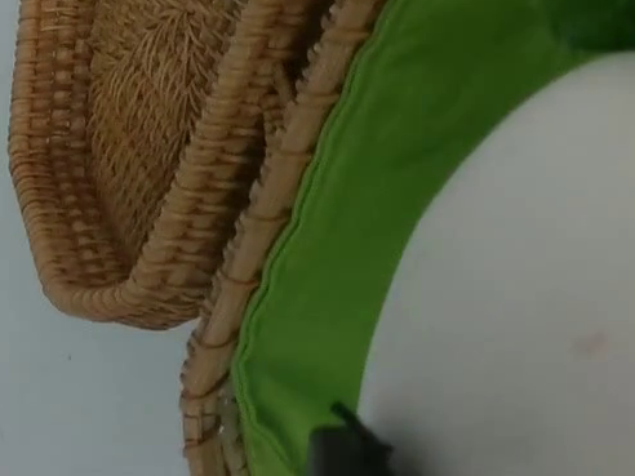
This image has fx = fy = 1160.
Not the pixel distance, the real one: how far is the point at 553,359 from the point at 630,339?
0.7 centimetres
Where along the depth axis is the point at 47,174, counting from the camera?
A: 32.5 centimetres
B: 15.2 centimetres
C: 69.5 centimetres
A
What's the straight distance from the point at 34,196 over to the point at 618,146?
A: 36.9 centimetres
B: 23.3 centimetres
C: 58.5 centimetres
B
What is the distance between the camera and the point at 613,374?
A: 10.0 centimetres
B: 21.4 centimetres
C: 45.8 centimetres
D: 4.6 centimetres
A
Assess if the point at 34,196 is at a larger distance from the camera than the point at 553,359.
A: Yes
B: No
A
